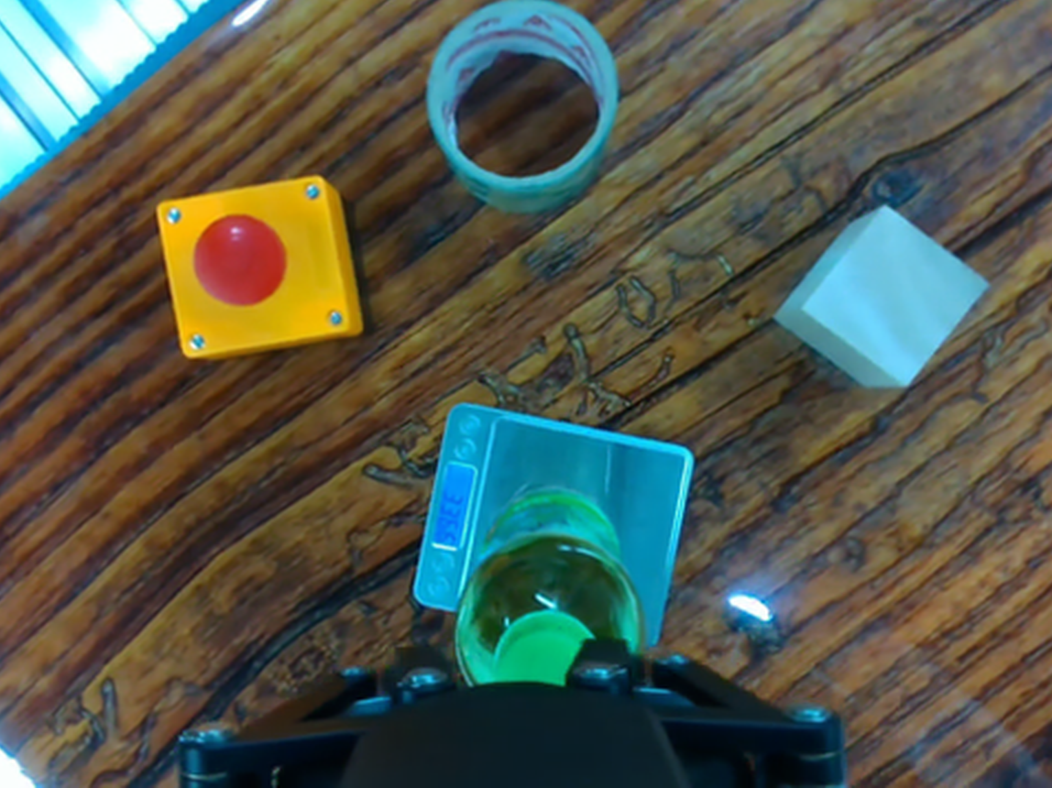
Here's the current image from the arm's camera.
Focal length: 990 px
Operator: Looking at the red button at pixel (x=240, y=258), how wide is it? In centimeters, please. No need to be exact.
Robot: around 4 centimeters
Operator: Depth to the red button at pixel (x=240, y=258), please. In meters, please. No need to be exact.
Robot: around 0.43 meters
